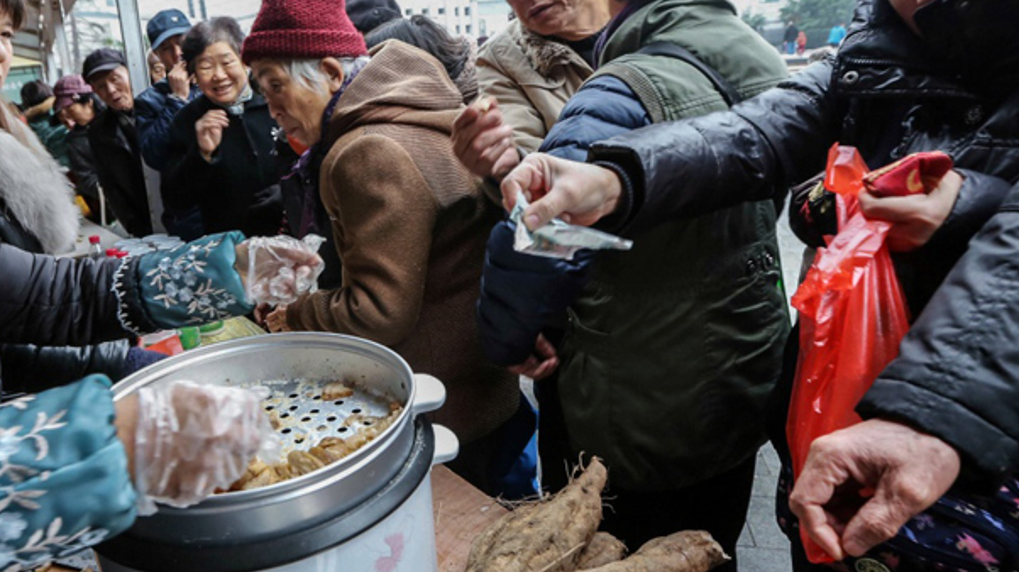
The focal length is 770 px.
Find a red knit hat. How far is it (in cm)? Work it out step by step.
Location: (302, 19)
Opposite edges: (254, 22), (347, 17)
Size in the image = sqrt((347 - 254)^2 + (22 - 17)^2) = 93 px
Actual size ≈ 19.0 cm
Distance from the camera = focal length * actual size / size in the image = 770 * 19.0 / 93 = 157.3 cm
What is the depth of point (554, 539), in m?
1.03
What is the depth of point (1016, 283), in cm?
72.8
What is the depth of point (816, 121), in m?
1.15
